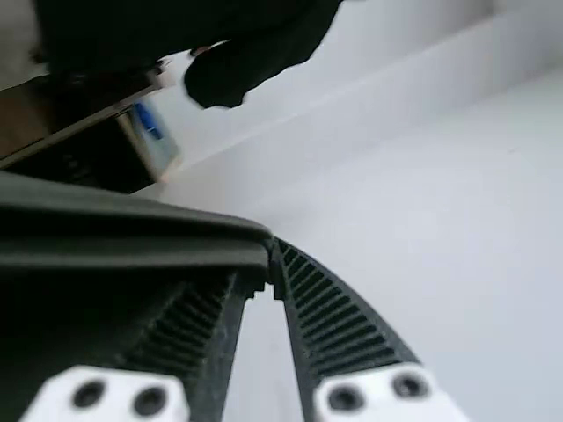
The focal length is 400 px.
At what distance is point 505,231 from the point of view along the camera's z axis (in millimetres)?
819

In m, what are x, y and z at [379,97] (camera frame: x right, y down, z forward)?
(0.407, -0.429, 1.587)

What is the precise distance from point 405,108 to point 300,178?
486 millimetres

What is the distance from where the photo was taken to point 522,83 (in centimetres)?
147.4

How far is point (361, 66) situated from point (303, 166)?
20.16 inches

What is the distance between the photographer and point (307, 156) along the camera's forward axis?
1.581 metres

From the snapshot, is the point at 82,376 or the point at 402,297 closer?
the point at 82,376

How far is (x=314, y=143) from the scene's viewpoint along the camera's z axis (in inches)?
62.77

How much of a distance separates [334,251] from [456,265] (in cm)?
30.6

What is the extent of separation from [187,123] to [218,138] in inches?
6.01

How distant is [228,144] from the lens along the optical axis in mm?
1783

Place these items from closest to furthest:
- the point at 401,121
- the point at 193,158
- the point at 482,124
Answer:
1. the point at 482,124
2. the point at 401,121
3. the point at 193,158

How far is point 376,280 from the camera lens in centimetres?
85.0

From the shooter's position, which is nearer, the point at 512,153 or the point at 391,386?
the point at 391,386

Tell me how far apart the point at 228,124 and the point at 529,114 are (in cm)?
113.4

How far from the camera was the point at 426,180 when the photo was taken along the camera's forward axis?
1.137 metres

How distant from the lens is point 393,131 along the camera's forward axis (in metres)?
1.527

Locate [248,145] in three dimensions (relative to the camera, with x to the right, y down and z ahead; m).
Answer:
(-0.122, -0.254, 1.696)

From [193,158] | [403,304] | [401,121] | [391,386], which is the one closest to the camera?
[391,386]

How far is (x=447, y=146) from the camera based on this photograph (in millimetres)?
1272

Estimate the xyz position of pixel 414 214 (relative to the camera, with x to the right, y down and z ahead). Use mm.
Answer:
(349, 23, 1011)

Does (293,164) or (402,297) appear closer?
(402,297)

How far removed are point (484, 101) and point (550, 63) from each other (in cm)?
29.5
